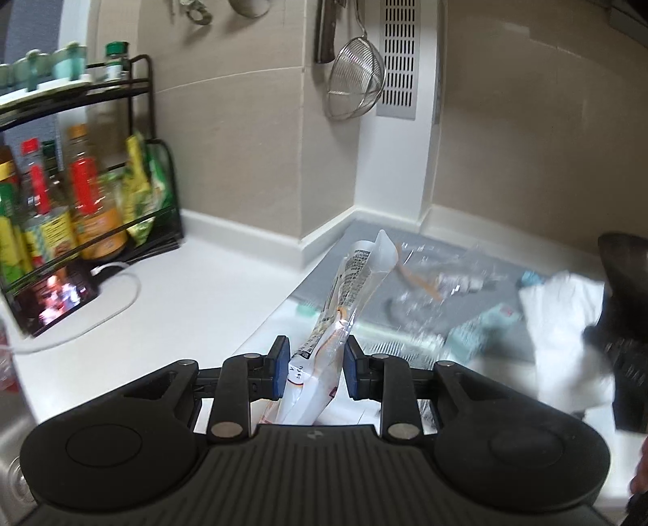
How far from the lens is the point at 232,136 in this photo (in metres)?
0.461

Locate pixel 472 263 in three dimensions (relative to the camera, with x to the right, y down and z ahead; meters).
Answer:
(0.303, -0.013, 0.536)

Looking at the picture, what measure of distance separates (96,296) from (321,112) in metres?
0.493

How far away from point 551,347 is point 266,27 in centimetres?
54.6

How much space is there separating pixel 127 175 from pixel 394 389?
61.6 cm

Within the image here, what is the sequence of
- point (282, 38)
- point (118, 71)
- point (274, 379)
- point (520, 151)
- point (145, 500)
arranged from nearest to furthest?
point (145, 500)
point (274, 379)
point (282, 38)
point (118, 71)
point (520, 151)

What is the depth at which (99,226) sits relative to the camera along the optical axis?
42.7 cm

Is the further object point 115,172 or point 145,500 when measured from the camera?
point 115,172

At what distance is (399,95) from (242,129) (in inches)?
12.21

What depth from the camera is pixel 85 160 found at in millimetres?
376

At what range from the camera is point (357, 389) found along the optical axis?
10.1cm

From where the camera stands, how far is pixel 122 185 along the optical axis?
1.591ft

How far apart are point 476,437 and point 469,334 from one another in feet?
1.227

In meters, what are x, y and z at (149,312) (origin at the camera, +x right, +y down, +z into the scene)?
(-0.258, 0.066, 0.408)

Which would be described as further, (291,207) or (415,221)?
(415,221)

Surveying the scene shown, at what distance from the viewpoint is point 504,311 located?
0.424 metres

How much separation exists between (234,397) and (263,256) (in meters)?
0.467

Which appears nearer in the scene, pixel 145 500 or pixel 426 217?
pixel 145 500

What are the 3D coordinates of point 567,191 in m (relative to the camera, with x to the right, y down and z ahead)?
(0.595, -0.186, 0.518)

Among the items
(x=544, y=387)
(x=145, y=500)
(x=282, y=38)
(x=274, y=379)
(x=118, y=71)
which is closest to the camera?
(x=145, y=500)

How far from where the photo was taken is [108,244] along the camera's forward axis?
1.483 feet

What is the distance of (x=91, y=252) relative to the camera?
1.399 feet

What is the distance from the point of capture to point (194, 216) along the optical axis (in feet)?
1.932
